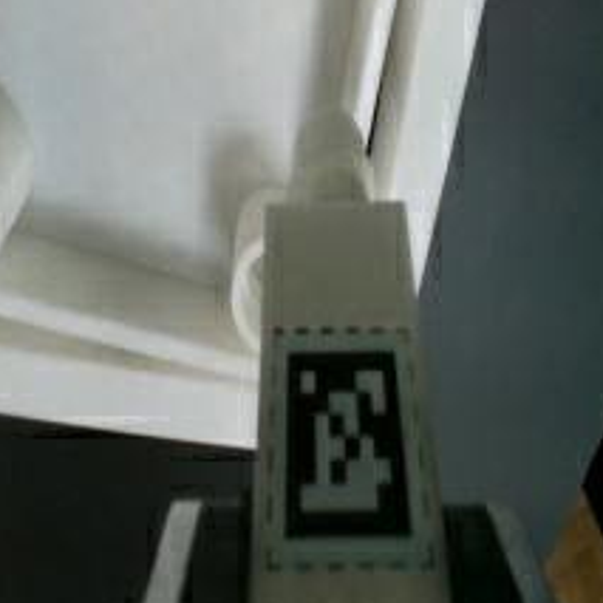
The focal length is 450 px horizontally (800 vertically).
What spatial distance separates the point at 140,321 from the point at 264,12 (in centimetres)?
8.4

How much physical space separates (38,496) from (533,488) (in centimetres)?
28.2

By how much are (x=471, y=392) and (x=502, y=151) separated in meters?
0.08

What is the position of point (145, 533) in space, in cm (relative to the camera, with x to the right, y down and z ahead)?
(-8.8, 7.4, 25.6)

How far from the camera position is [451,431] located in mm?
251

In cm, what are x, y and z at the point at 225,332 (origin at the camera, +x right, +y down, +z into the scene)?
(-3.2, 0.7, 18.6)

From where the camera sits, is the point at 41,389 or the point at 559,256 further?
the point at 559,256

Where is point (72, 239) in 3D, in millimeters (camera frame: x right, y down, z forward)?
(-97, -15, 192)

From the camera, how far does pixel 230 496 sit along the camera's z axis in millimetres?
252

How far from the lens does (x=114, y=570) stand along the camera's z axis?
263 millimetres

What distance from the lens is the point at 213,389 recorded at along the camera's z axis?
19.2 centimetres

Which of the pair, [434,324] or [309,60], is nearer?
[309,60]

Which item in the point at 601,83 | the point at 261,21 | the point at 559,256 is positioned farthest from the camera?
the point at 559,256

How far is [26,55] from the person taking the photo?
16.9 cm

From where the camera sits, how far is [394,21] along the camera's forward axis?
155mm

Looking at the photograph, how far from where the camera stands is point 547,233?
0.702 feet

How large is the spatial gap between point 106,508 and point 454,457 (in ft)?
0.64

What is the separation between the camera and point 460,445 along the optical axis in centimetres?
25.5

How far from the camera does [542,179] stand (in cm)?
20.5

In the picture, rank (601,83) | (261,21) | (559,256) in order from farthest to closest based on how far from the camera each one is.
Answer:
1. (559,256)
2. (601,83)
3. (261,21)

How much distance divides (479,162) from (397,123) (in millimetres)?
60

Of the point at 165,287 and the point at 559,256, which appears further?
the point at 559,256

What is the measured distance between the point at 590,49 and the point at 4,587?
0.34 metres
